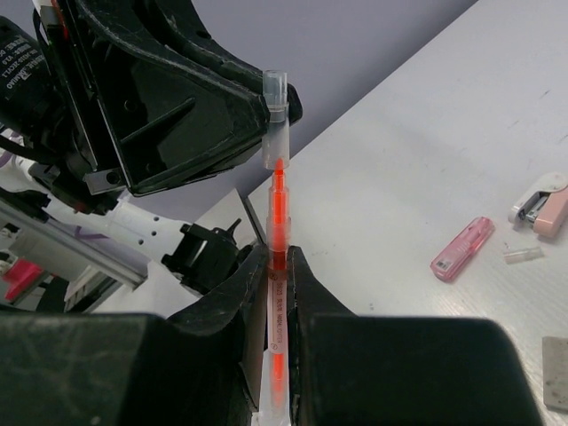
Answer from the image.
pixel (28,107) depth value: 0.208 m
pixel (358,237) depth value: 0.489 m
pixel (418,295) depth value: 0.387 m
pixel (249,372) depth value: 0.072 m
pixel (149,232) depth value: 0.446 m
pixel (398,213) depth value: 0.472 m
